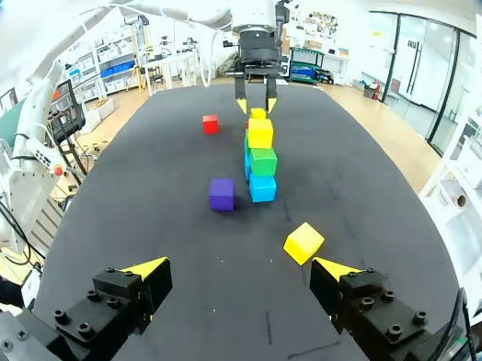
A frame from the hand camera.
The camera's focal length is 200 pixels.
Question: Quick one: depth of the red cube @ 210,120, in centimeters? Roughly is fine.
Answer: 38 centimeters.

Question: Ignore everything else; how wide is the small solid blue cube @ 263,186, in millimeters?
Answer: 35 millimeters.

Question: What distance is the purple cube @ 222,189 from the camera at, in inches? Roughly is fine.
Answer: 10 inches.

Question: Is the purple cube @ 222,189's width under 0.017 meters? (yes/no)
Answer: No.

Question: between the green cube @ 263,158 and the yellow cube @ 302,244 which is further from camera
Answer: The green cube.

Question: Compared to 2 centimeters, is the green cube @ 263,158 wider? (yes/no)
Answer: Yes.

